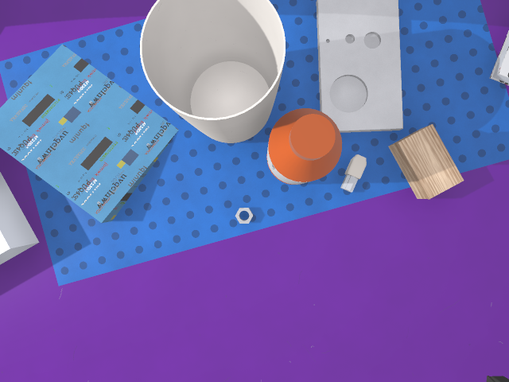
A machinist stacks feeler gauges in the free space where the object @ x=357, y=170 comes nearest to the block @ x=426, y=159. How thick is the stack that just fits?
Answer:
29 millimetres
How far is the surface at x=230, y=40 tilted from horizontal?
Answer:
88 degrees
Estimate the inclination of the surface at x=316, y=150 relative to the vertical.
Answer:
90 degrees
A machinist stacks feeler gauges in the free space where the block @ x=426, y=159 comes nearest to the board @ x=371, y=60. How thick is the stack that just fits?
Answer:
9 millimetres
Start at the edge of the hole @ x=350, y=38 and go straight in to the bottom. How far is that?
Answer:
5 millimetres
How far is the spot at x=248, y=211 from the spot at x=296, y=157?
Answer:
124 millimetres
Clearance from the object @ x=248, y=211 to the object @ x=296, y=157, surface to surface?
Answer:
42 millimetres
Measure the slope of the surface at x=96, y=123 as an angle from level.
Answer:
12 degrees
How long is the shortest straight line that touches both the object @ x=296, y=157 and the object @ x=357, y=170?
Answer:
26 millimetres
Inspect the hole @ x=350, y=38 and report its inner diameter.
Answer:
10 millimetres
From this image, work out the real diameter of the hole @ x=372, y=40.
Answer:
17 millimetres
